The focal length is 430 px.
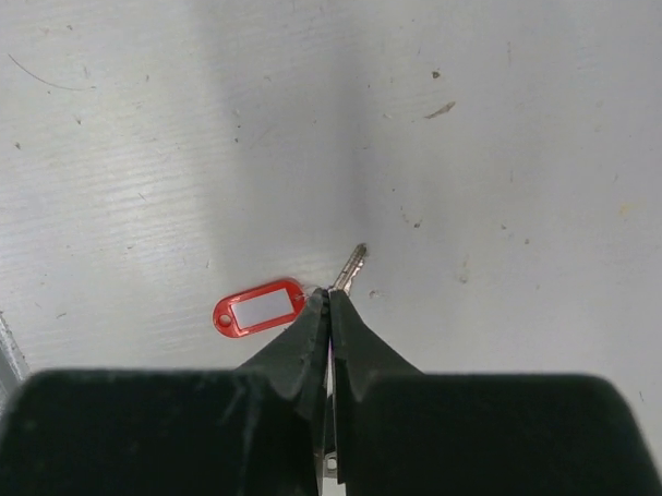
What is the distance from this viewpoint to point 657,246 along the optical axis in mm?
237

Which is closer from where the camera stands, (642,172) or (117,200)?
(117,200)

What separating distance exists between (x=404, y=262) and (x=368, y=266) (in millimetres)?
19

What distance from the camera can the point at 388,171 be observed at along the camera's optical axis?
0.21 metres

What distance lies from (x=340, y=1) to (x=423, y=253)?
0.411 feet

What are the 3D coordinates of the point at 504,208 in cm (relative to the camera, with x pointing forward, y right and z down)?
(22.0, 9.1, -2.0)

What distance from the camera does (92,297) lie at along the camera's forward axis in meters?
0.21

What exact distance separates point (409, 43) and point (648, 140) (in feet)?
0.45

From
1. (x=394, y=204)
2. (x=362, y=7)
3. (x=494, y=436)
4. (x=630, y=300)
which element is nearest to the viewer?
(x=494, y=436)

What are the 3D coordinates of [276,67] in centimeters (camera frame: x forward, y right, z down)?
(18.9, -2.4, -8.1)

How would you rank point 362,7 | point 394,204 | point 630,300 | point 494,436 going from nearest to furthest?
point 494,436
point 362,7
point 394,204
point 630,300

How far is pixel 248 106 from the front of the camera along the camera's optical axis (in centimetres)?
19.2

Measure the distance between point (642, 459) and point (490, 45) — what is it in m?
0.20

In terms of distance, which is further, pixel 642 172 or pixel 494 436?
pixel 642 172

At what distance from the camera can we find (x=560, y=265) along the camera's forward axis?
234 millimetres

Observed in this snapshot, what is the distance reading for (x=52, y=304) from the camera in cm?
21.1

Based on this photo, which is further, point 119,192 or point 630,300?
point 630,300

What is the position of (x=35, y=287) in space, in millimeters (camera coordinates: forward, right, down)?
(207, -145, 19)

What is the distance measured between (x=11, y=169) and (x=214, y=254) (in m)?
0.10

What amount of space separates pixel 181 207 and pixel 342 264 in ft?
0.28

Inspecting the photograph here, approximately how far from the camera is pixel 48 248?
0.20 metres

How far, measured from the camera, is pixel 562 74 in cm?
20.2

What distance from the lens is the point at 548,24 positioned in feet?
0.64
